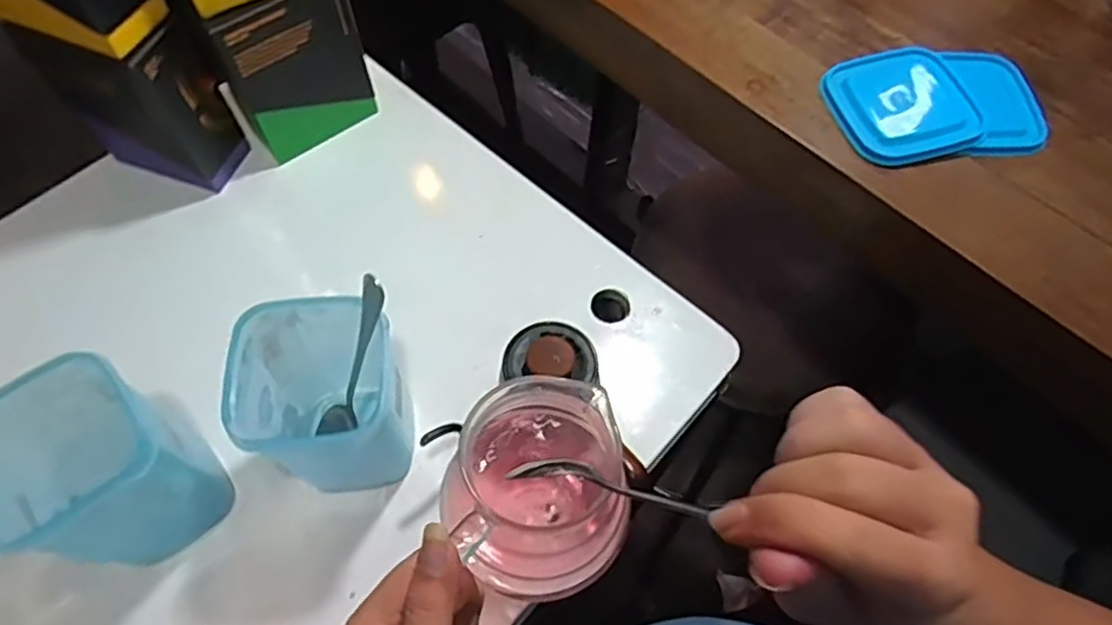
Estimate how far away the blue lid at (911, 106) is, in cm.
48.3
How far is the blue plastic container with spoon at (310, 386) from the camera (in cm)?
46.4
